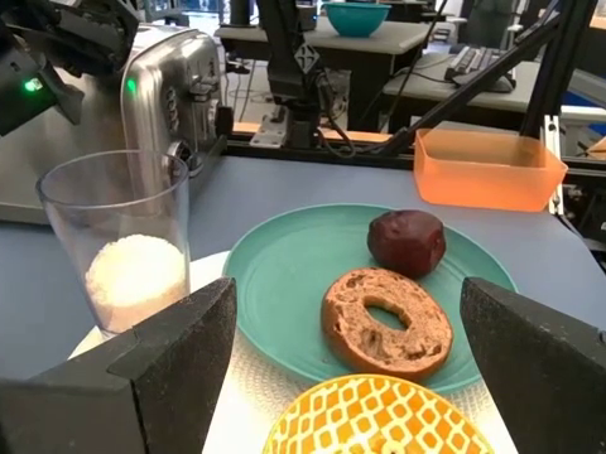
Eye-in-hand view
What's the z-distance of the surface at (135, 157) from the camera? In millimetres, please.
Roughly 289 millimetres from the viewpoint.
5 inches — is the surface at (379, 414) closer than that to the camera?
No.
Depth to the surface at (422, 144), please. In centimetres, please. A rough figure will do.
Its depth is about 58 centimetres.
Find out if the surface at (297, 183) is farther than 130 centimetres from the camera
No.
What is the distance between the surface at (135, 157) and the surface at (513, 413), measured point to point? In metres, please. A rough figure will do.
Around 0.28 metres, point to point.
